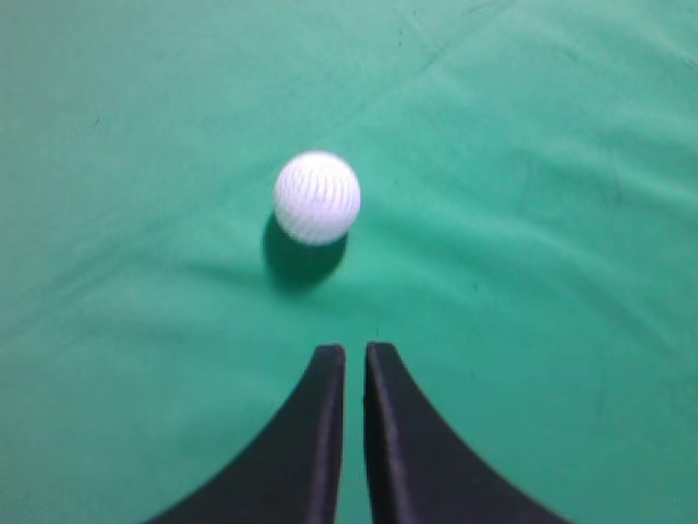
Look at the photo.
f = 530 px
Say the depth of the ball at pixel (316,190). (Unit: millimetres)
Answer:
Somewhere near 229 millimetres.
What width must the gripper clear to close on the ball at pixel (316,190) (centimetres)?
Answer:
About 3.7 centimetres.
